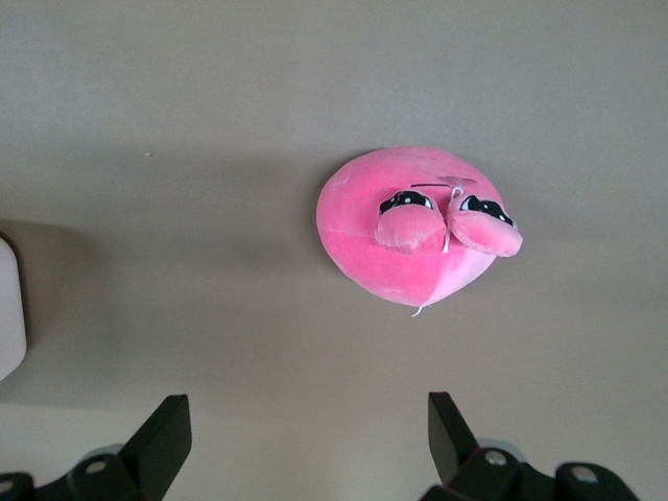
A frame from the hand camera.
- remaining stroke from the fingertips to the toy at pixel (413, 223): 0.126 m.
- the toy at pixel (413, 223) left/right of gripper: Right.
